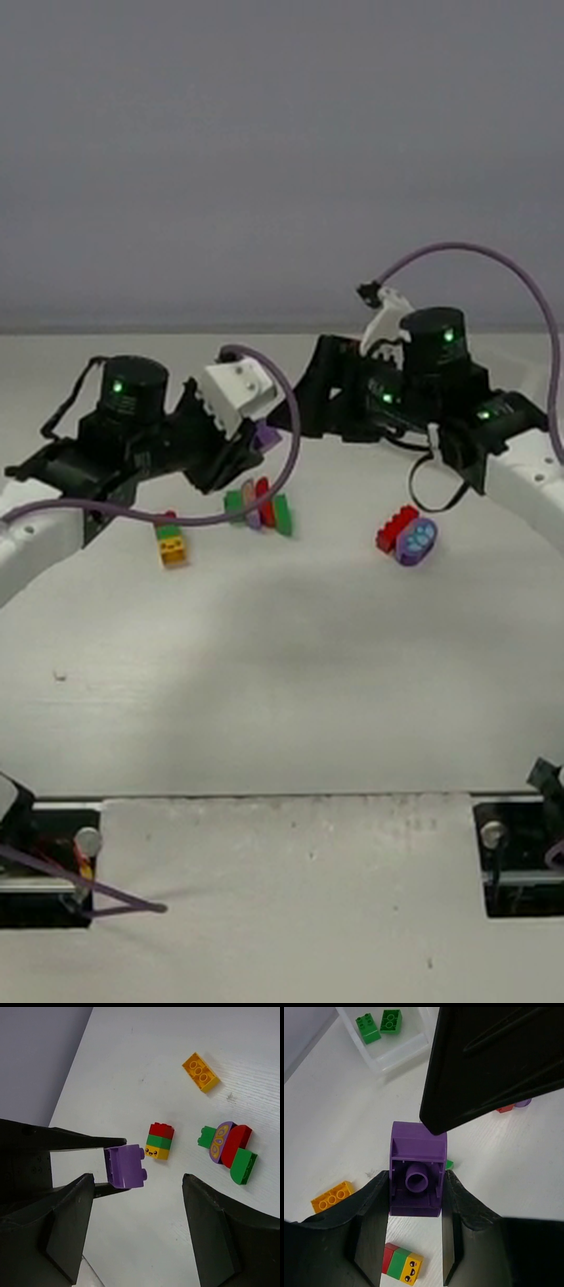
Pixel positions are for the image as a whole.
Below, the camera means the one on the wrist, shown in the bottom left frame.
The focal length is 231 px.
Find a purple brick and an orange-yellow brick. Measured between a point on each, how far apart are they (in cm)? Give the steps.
Purple brick: at (126, 1166), depth ≈ 16.9 cm
Orange-yellow brick: at (200, 1071), depth ≈ 38.1 cm
Offset in the image plane ≈ 18.0 cm
Depth offset = 38.1 − 16.9 = 21.2 cm
Distance = √(offset in the image plane² + depth offset²) = √(18.0² + 21.2²) = 27.8 cm
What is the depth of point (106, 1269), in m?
0.477
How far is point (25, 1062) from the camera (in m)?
0.622
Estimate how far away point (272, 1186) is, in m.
0.305
